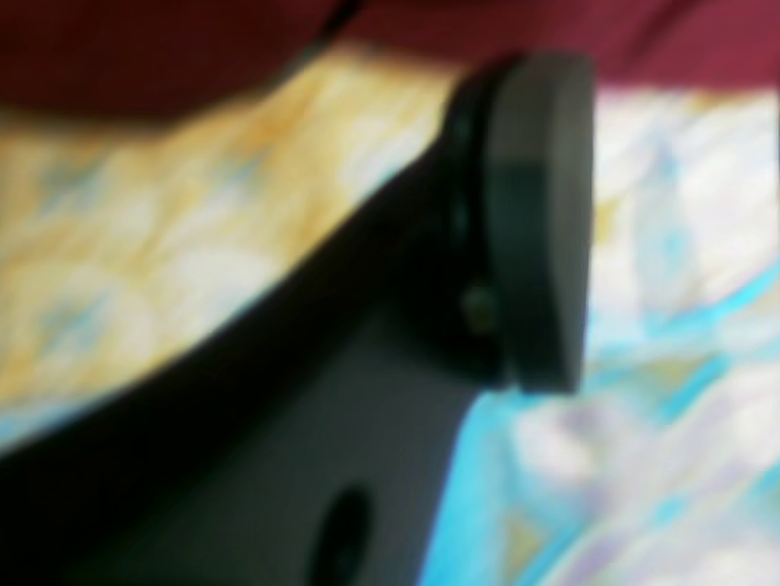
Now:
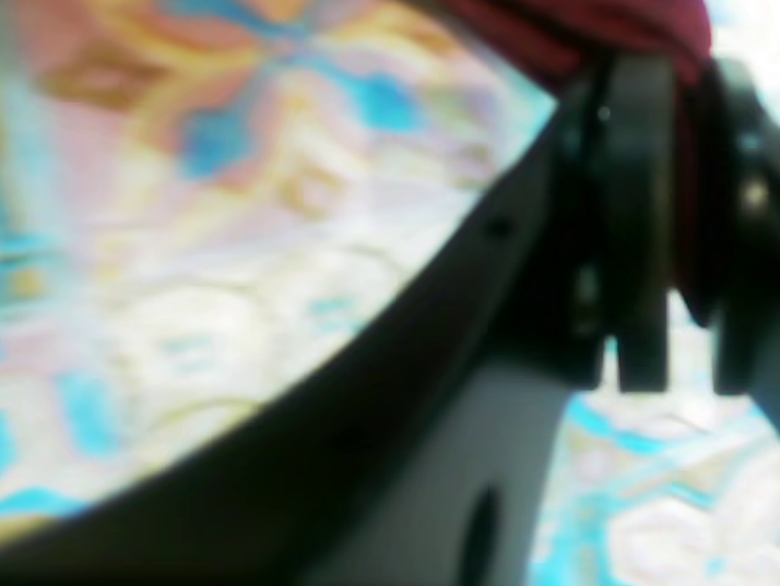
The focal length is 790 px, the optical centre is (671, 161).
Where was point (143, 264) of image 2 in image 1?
out of view
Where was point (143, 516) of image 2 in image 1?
on the gripper
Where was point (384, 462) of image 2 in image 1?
on the gripper
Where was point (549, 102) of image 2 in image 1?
out of view
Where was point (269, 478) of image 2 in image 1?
on the gripper
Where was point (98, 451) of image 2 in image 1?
out of view
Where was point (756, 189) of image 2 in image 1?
on the gripper
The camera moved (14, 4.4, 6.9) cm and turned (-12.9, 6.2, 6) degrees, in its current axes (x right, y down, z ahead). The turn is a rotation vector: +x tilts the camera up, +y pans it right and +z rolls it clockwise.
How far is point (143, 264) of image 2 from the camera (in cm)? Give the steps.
In image 1: out of view, so can't triangulate
Depth by eye ≈ 16.1 cm
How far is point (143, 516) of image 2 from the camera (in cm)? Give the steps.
In image 1: it moves with the camera, so can't triangulate
Depth by eye ≈ 4.9 cm
